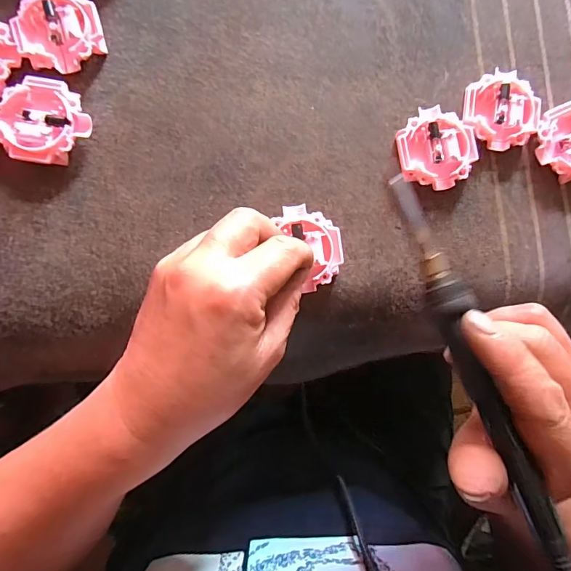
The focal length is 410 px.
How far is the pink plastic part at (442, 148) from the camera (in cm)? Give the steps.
Edge pixels: (437, 104), (437, 191)
Actual span: about 6.0 cm
Span in pixels = 191 - 104 = 87 px
Distance from the camera = focal length * actual span / span in pixels = 410 * 6.0 / 87 = 28.3 cm
